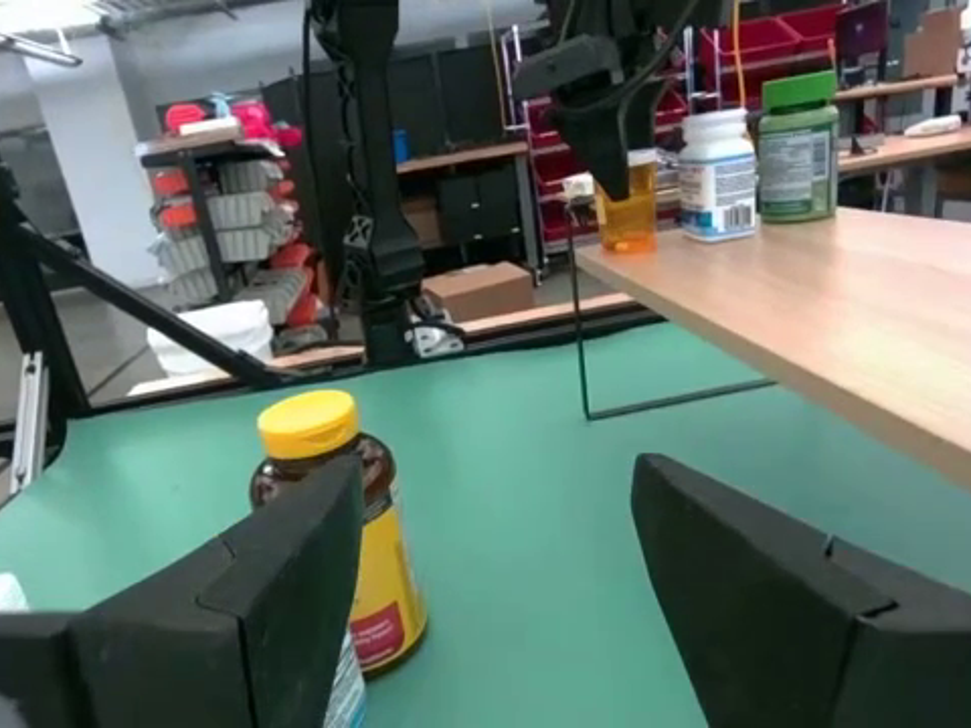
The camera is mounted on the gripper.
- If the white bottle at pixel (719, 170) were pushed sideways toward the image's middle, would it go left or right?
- left
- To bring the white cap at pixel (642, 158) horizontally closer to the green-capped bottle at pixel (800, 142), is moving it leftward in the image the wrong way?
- yes
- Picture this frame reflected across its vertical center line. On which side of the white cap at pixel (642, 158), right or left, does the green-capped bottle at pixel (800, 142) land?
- left
